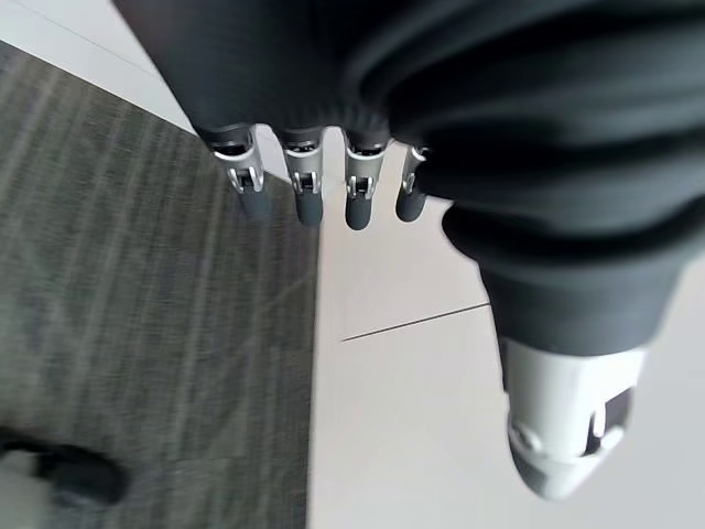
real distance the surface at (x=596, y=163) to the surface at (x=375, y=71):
3.9 cm
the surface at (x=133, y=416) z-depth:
51.2 cm
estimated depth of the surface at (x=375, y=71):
6.0 cm
